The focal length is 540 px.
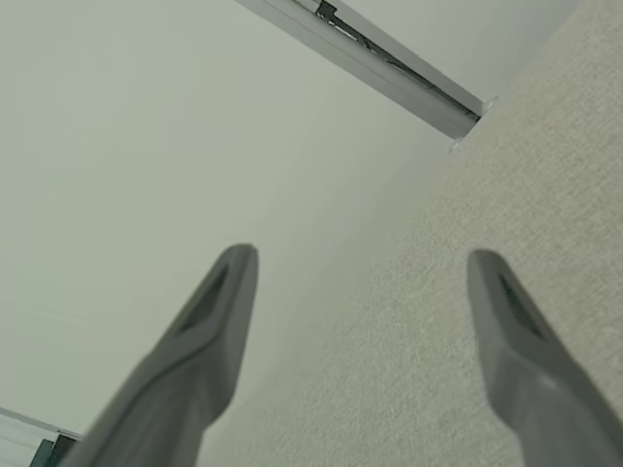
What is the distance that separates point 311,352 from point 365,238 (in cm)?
38.0

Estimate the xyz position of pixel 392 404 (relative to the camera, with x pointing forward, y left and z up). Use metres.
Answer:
(0.299, -0.046, -0.096)

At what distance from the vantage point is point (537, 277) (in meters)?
0.239

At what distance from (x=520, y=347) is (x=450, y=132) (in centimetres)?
67.2

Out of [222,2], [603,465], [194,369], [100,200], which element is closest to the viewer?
[603,465]

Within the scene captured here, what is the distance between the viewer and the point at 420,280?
343mm

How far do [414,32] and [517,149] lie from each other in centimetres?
37.8

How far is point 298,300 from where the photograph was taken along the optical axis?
0.911 meters

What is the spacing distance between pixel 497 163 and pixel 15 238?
31.84 inches

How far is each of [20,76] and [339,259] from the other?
19.75 inches

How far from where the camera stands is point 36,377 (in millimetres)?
1087

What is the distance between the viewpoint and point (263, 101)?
71.5 cm

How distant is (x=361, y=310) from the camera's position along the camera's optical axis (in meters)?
0.408

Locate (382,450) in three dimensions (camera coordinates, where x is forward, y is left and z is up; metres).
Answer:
(0.286, -0.038, -0.117)

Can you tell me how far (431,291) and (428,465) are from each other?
107 mm

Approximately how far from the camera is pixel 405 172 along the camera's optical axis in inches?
29.58

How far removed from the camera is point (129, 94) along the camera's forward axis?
2.398 feet

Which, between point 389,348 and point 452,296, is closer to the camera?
point 452,296

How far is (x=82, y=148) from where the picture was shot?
30.88 inches

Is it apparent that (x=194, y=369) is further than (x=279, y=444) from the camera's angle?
No

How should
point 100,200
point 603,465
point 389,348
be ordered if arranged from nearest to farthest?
point 603,465, point 389,348, point 100,200

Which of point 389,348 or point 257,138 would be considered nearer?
point 389,348

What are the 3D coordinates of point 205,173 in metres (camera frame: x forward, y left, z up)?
(0.787, 0.150, 0.087)
